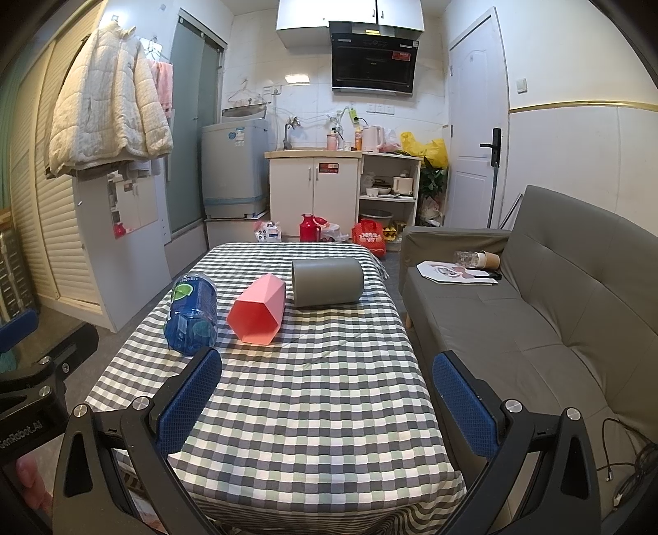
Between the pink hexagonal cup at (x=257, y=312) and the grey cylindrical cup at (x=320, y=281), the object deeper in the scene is the grey cylindrical cup.
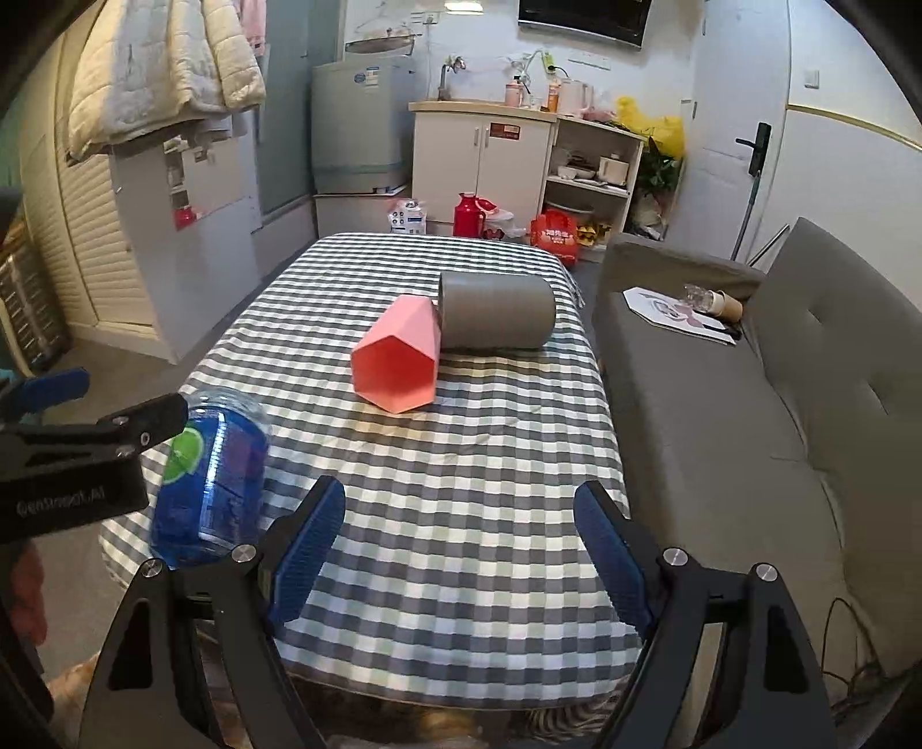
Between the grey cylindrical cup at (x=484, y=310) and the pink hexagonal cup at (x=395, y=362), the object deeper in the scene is the grey cylindrical cup.
